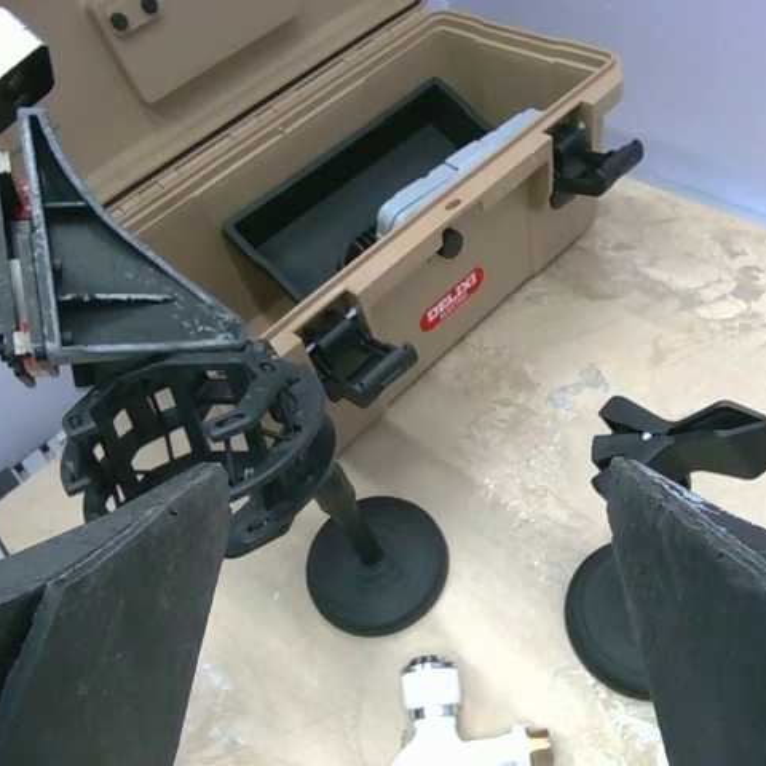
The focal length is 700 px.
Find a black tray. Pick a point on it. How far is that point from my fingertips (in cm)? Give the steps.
Where the fingertips would meet: at (411, 515), depth ≈ 14.8 cm
Black tray: at (296, 230), depth ≈ 67.3 cm
Ahead = object depth - fingertip depth = 67.3 - 14.8 = 52.5 cm
Right of the fingertips ≈ -11.8 cm
Down from the fingertips ≈ -18.3 cm
Distance = √(ahead² + right² + down²) = √(52.5² + (-11.8)² + (-18.3)²) = 56.8 cm
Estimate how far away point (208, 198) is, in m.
0.607
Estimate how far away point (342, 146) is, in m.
0.671
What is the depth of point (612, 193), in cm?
73.9
